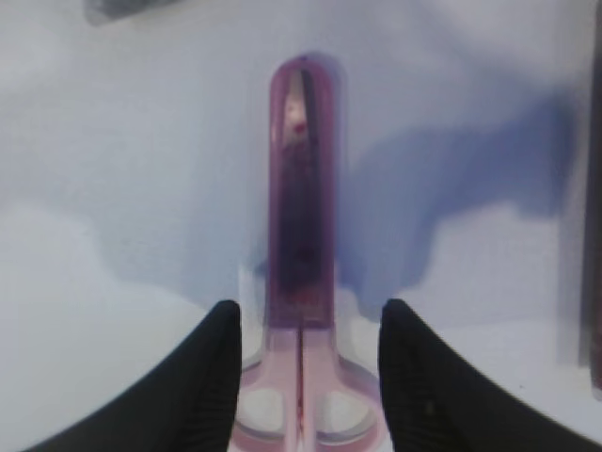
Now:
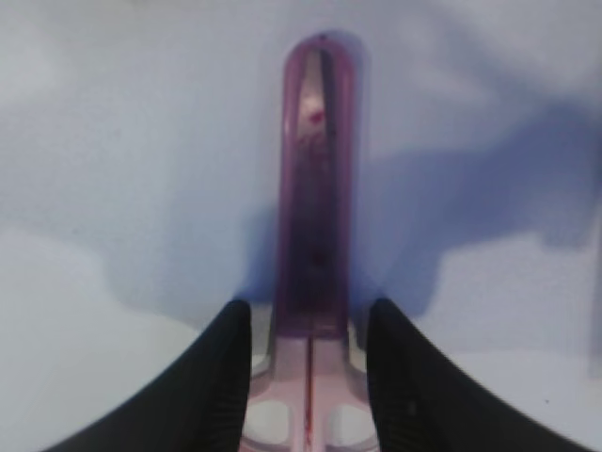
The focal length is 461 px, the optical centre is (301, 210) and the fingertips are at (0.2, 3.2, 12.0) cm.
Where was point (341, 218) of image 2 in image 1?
[326, 216]
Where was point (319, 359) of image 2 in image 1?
[308, 348]
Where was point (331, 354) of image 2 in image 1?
[320, 344]
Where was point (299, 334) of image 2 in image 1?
[290, 325]
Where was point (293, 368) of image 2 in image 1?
[284, 357]
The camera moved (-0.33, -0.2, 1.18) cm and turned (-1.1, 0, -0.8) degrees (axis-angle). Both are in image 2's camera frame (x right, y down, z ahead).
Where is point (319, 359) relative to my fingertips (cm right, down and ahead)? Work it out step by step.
Same point in image 1: (308, 348)
Lens distortion: small
Corrected for the turn = (308, 348) rotated by (1.1, 0, 0.8) degrees = (306, 338)
Shift in y = 338 − 359 = -21 px
Pixels from centre = 338 − 210 = 128 px
Depth = (focal length × move down − pixels from centre × move ahead) ÷ shift = (461 × (-0.2) − 128 × 1.18) ÷ (-21) = (-92.2 − 151.04) ÷ (-21) = -243.24 ÷ (-21) = 11.6 cm
Right of the camera = (x − centre x) × depth ÷ focal length = (319 − 301) × 11.6 ÷ 461 = 0.5 cm
Down from the camera = (y − centre y) × depth ÷ focal length = (359 − 210) × 11.6 ÷ 461 = 3.7 cm
From the fingertips = (right, down, depth) − fingertips = (0.5, 3.7, 11.6) − (0.2, 3.2, 12.0) = (0.3, 0.5, -0.4) cm
Is that point where the fingertips would close? yes
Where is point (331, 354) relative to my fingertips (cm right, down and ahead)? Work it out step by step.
Same point in image 1: (320, 344)
Lens distortion: small
Corrected for the turn = (320, 344) rotated by (1.1, 0, 0.8) degrees = (318, 335)
Shift in y = 335 − 354 = -19 px
Pixels from centre = 335 − 210 = 125 px
Depth = (focal length × move down − pixels from centre × move ahead) ÷ shift = (461 × (-0.2) − 125 × 1.18) ÷ (-19) = (-92.2 − 147.5) ÷ (-19) = -239.7 ÷ (-19) = 12.6 cm
Right of the camera = (x − centre x) × depth ÷ focal length = (331 − 301) × 12.6 ÷ 461 = 0.8 cm
Down from the camera = (y − centre y) × depth ÷ focal length = (354 − 210) × 12.6 ÷ 461 = 3.9 cm
From the fingertips = (right, down, depth) − fingertips = (0.8, 3.9, 12.6) − (0.2, 3.2, 12.0) = (0.6, 0.7, 0.6) cm
Is that point where the fingertips would close? yes
